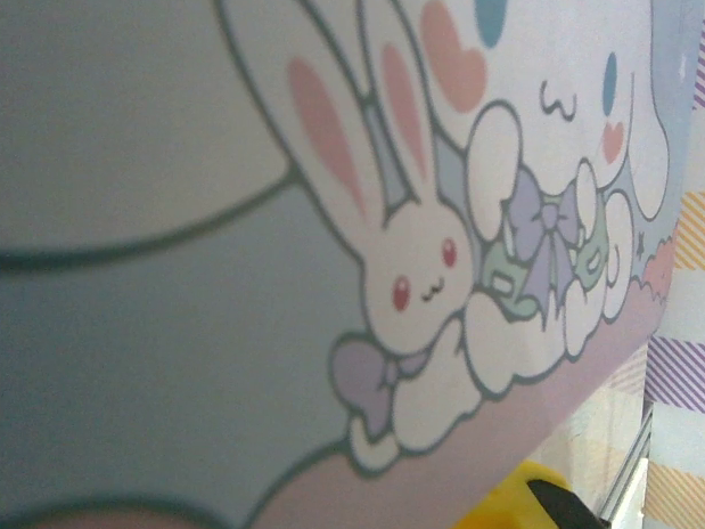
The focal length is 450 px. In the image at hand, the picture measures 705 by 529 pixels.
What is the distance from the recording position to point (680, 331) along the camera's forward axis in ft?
1.74

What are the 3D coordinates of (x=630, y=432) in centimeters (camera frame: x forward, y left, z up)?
(47.7, -29.9, -18.1)

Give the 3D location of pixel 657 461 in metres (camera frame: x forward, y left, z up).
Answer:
(0.579, -0.398, -0.256)

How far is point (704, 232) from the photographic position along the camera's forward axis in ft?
1.62

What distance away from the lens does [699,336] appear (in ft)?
1.70

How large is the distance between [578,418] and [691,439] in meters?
0.35

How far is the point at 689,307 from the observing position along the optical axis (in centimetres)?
51.8

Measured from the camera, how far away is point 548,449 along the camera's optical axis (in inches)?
11.28

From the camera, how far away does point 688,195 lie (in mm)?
496

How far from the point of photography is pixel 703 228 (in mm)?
493

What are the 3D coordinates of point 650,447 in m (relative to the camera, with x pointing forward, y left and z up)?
(0.580, -0.390, -0.239)

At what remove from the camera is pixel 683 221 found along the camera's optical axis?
50.4 centimetres

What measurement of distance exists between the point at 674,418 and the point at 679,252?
21.2 cm

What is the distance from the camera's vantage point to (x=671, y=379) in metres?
0.55

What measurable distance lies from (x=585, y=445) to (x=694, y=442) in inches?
12.29
